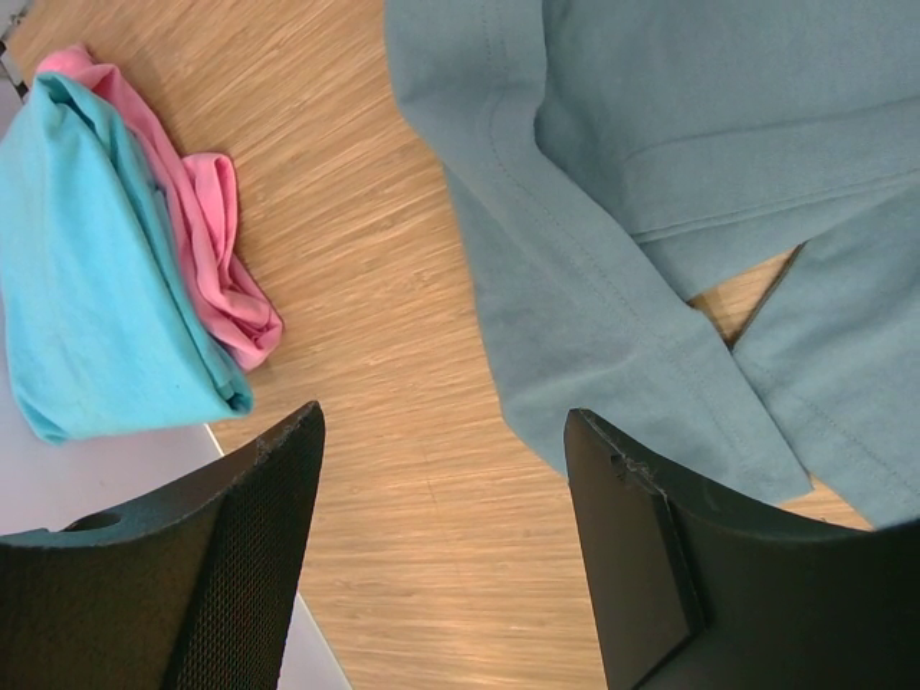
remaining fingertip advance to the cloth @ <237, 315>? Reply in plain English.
About 15.1 cm.
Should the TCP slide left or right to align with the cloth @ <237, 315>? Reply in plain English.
Left, no doubt.
